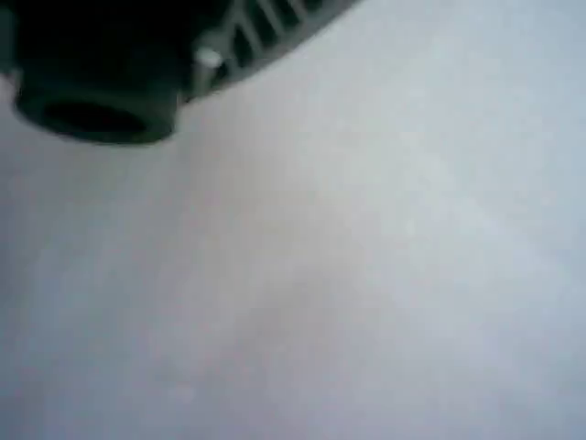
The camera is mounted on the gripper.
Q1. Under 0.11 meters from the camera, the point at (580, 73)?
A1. No

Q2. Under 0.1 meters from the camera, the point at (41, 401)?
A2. No

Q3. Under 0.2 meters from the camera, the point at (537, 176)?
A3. Yes

